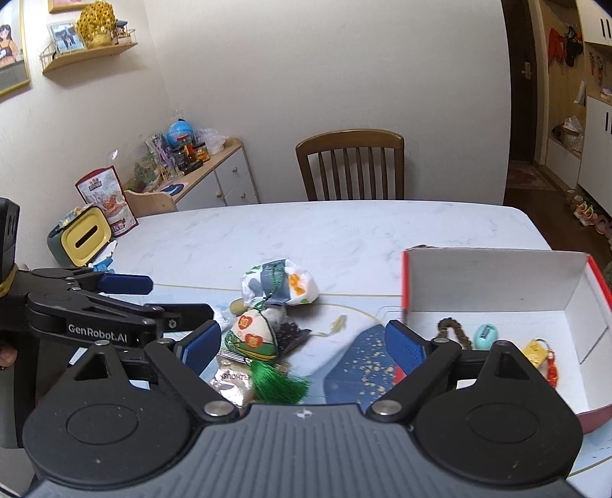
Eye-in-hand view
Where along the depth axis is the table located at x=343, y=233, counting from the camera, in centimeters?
56.2 cm.
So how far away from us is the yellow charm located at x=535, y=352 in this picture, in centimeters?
23.8 cm.
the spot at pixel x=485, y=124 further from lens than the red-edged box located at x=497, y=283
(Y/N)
Y.
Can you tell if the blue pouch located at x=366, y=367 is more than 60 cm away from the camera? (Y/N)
N.
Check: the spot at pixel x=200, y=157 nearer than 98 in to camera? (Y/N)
Y.
